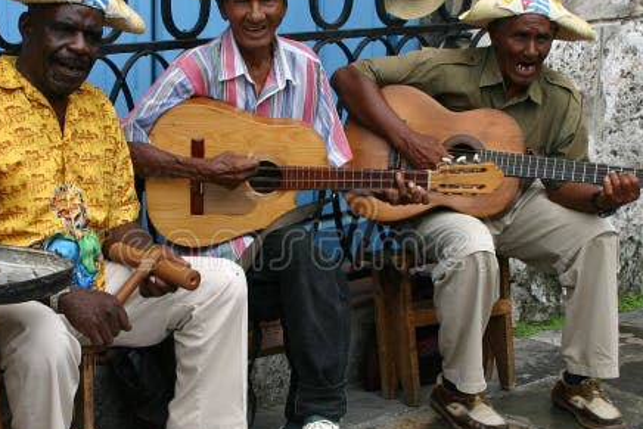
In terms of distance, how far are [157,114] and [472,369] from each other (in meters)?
1.26

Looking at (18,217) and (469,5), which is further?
(469,5)

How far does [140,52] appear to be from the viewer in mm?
4072

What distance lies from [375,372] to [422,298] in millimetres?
302

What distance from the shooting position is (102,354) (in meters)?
3.69

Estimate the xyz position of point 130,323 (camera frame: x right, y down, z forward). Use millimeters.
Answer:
(-495, 283, 3417)

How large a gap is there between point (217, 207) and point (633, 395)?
165 cm

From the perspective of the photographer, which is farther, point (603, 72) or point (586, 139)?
point (603, 72)

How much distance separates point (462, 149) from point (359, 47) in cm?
62

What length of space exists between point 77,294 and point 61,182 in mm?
353

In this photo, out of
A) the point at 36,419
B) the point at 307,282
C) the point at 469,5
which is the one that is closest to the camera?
the point at 36,419

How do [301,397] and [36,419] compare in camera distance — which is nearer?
[36,419]

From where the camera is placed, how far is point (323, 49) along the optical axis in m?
4.93

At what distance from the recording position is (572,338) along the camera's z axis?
14.2ft

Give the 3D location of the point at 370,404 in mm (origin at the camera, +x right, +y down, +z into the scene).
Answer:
(166, 642, 4477)

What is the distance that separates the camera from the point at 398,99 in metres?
4.33

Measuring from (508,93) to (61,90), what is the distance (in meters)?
1.61

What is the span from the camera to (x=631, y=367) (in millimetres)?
4885

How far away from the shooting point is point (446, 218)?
4203 millimetres

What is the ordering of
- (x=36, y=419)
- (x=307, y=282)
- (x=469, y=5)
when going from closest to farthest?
1. (x=36, y=419)
2. (x=307, y=282)
3. (x=469, y=5)

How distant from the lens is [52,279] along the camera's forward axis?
2.93 metres

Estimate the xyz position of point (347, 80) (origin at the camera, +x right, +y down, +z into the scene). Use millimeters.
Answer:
(84, -438, 4332)

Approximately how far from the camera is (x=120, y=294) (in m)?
3.28
